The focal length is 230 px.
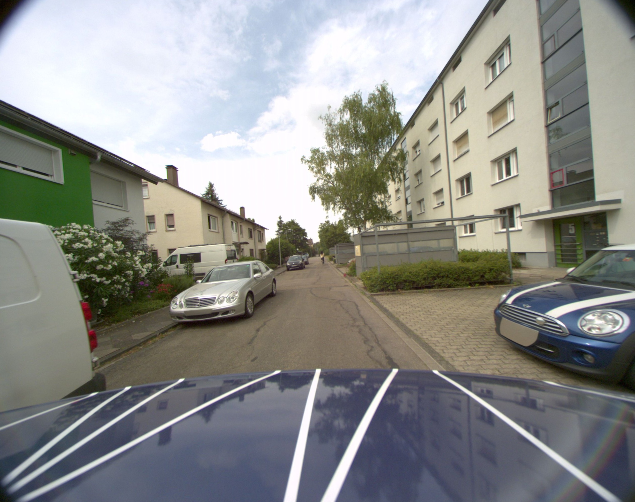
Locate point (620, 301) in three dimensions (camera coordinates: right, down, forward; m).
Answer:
(3.37, 0.56, 2.50)

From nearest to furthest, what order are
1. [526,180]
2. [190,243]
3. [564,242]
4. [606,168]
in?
[606,168]
[564,242]
[526,180]
[190,243]

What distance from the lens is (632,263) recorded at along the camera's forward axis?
2.73m

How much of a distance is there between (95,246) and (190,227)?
13.5 metres

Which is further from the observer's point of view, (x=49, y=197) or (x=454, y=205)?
(x=454, y=205)

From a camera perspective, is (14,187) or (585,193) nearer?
(14,187)

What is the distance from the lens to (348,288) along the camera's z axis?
32.7 ft

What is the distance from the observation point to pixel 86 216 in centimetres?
842

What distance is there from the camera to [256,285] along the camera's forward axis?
6689mm

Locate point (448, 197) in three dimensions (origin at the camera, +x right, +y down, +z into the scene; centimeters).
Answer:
(1008, -408, 1752)

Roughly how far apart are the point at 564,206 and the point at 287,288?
13.2 m

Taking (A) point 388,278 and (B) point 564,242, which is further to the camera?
(B) point 564,242

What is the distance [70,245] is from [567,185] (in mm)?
17762

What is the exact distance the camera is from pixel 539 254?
416 inches

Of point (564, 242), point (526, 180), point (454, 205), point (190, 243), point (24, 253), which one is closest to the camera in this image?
point (24, 253)

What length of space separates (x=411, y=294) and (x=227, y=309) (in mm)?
5642

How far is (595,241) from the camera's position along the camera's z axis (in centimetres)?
863

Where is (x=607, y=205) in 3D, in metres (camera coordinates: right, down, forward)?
(9.73, -1.50, 7.59)

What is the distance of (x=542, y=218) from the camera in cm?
955

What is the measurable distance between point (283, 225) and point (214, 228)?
4584cm

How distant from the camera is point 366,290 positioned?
25.4 ft

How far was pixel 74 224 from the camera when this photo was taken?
314 inches

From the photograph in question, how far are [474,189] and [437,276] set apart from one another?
10545 millimetres
